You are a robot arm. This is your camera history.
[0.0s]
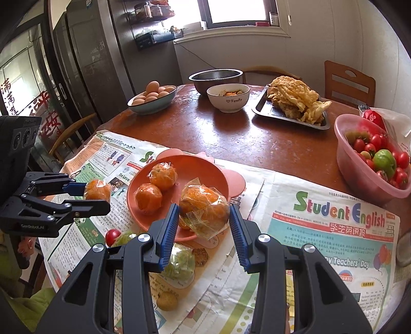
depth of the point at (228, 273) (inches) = 6
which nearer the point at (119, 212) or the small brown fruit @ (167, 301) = small brown fruit @ (167, 301)
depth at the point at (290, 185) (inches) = 8
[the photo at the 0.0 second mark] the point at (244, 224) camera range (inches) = 4
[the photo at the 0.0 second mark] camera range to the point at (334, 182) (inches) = 8
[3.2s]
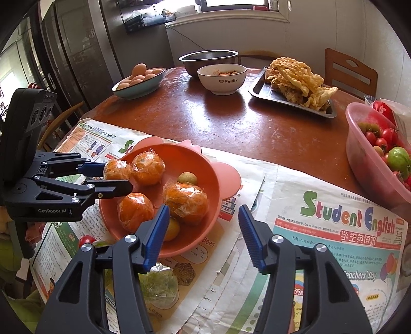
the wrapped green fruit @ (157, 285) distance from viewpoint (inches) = 4
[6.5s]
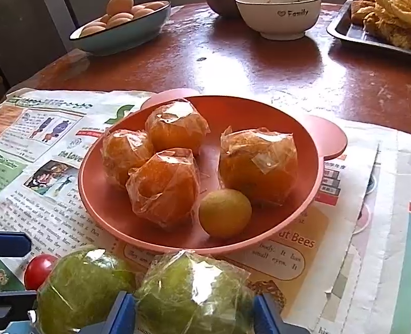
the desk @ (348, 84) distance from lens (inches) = 11
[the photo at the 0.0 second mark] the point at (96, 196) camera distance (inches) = 6
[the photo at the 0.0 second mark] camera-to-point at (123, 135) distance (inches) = 16
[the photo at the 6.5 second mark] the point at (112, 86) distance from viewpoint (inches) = 14
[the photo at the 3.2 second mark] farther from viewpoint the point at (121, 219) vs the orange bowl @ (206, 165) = orange bowl @ (206, 165)
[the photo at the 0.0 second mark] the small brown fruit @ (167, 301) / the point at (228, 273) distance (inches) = 3
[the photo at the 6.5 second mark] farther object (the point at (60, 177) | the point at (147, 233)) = point at (60, 177)
